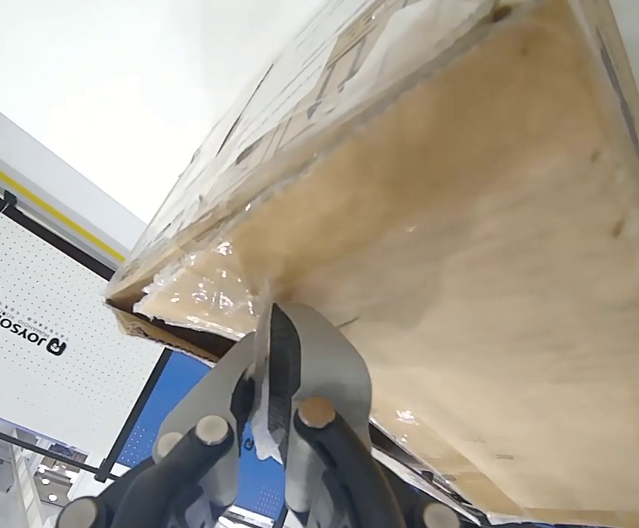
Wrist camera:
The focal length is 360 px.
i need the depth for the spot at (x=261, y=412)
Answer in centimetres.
approximately 10.3 centimetres
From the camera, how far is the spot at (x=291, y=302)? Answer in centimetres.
approximately 11.2 centimetres
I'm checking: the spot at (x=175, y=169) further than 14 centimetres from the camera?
yep
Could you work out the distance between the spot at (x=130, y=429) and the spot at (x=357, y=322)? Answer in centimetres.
approximately 227.9 centimetres
